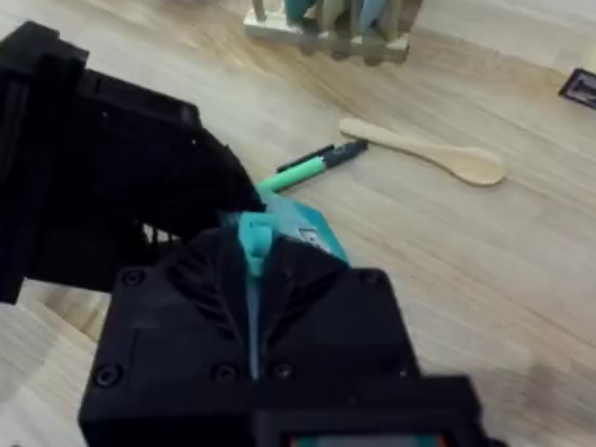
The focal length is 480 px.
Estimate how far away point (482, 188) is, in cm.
30.6
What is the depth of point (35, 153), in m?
0.165
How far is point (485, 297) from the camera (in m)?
0.281
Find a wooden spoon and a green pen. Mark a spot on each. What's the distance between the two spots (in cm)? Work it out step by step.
Wooden spoon: pixel (473, 165), depth ≈ 30.9 cm
Green pen: pixel (293, 174), depth ≈ 32.5 cm
Offset across the image ≈ 11.5 cm
Depth offset = 32.5 - 30.9 = 1.6 cm
Straight-line distance = √(offset across the image² + depth offset²) = √(11.5² + 1.6²) = 11.6 cm
